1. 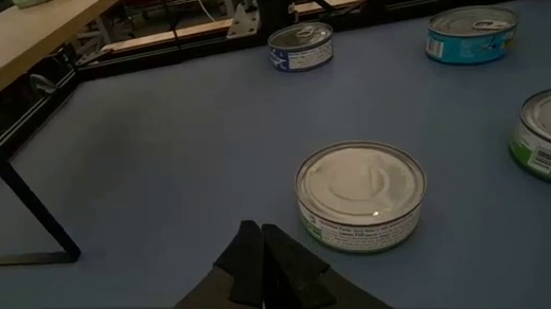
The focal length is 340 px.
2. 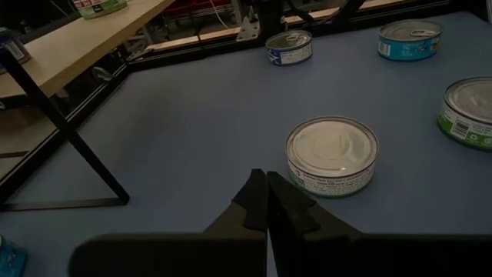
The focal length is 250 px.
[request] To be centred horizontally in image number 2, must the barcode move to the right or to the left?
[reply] Left
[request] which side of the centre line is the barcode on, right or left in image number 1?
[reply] Right
